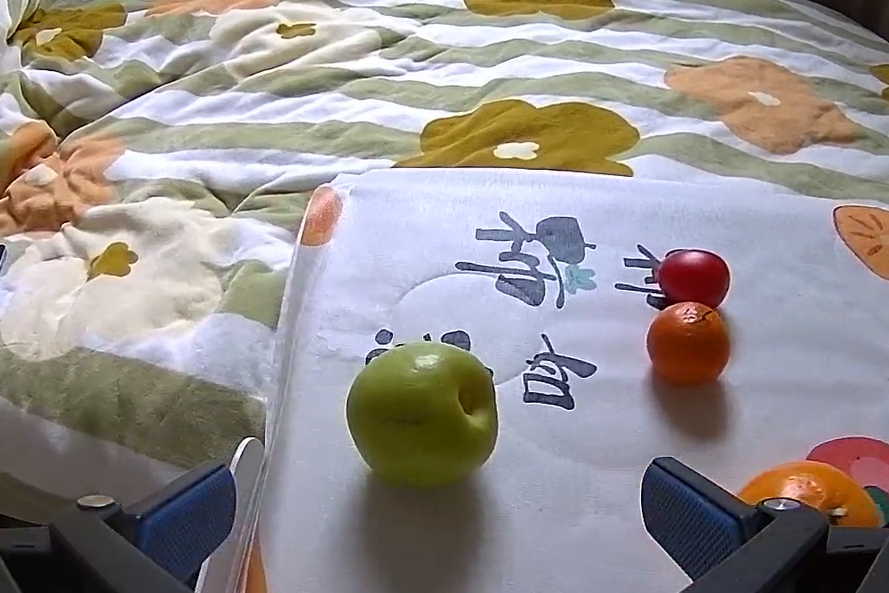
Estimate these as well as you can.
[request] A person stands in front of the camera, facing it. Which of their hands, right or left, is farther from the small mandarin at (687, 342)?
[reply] right
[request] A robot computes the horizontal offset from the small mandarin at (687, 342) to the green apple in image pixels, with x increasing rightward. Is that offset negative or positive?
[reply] negative
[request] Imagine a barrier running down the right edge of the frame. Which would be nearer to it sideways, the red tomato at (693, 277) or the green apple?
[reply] the red tomato
